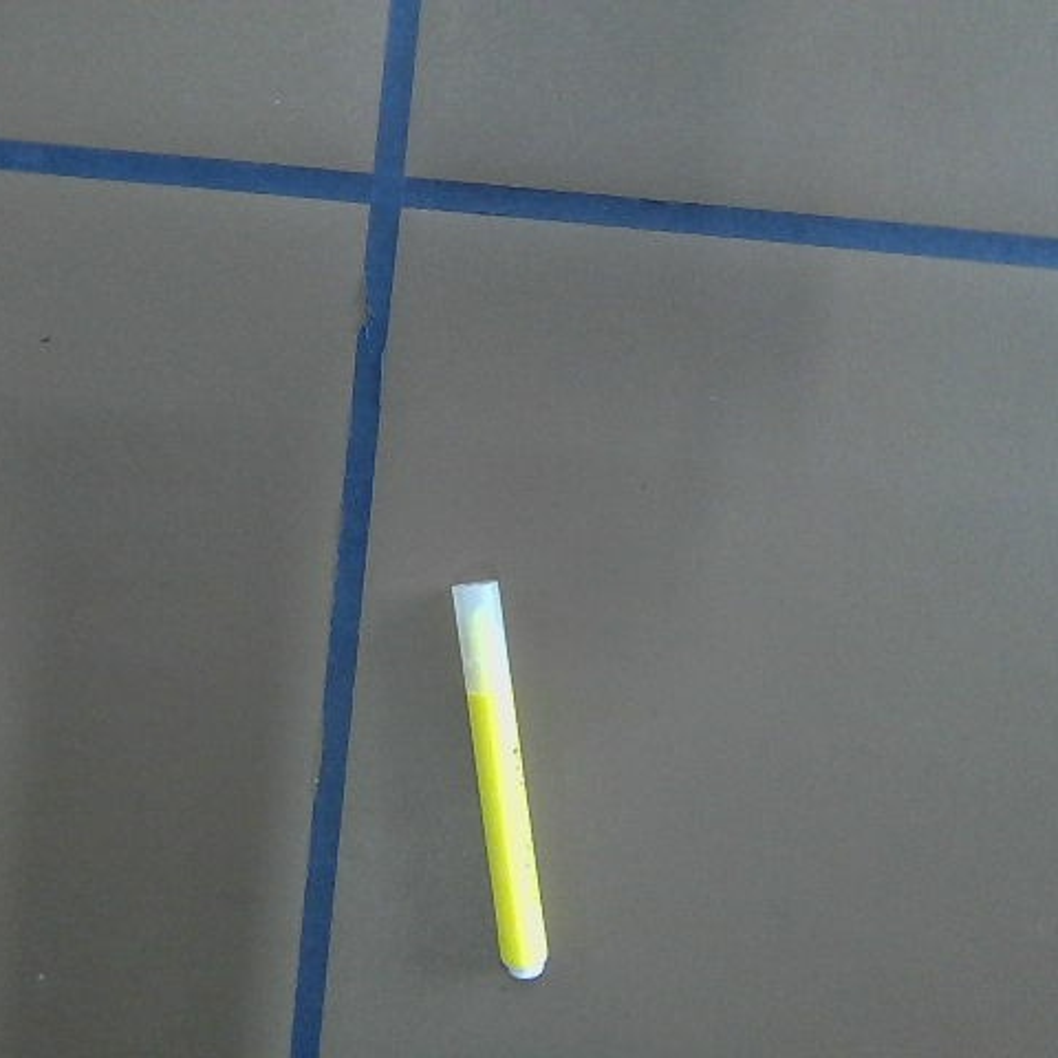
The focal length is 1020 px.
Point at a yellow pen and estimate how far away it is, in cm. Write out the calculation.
Location: (477, 600)
Opposite edges: (475, 585), (527, 978)
Span in pixels = √((527 - 475)² + (978 - 585)²) = 396 px
True span ≈ 13.3 cm
Depth = focal length × true span / span in pixels = 1020 × 13.3 / 396 = 34.3 cm
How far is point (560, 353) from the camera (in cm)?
34.2
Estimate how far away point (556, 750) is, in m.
0.347
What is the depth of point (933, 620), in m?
0.345
